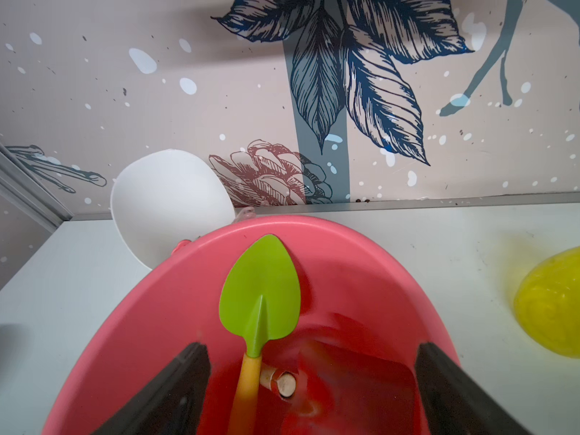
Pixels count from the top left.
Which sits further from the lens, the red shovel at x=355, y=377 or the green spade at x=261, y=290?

green spade

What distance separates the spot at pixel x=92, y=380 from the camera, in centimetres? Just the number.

14.9

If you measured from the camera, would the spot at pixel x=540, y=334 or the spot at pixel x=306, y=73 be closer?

spot at pixel x=540, y=334

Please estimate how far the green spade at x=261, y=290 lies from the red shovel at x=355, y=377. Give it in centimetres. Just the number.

10.0

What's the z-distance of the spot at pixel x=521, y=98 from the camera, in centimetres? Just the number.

32.8

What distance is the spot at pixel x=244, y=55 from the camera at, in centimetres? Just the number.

34.2

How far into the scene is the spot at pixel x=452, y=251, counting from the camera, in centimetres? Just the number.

34.1

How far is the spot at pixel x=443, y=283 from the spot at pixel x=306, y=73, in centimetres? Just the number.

33.3

